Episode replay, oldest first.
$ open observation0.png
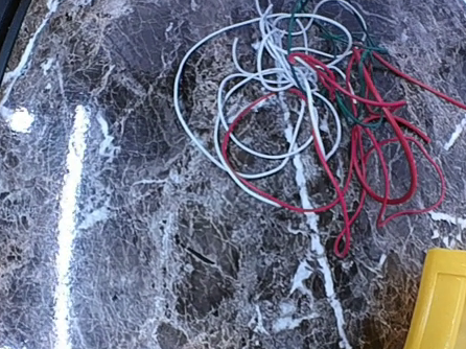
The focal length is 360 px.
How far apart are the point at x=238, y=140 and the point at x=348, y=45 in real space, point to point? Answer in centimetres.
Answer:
approximately 11.5 centimetres
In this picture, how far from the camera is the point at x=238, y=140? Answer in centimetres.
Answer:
approximately 21.4 centimetres
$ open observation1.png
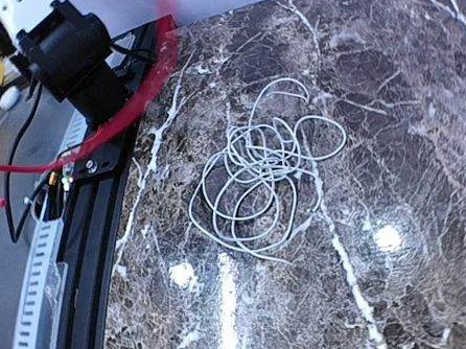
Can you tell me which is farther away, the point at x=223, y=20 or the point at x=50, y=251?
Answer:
the point at x=223, y=20
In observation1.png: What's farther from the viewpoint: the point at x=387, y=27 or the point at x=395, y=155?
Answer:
the point at x=387, y=27
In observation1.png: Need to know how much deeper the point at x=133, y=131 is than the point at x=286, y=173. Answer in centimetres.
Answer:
approximately 11.1 centimetres
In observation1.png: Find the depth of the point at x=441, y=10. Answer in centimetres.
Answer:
approximately 33.7 centimetres
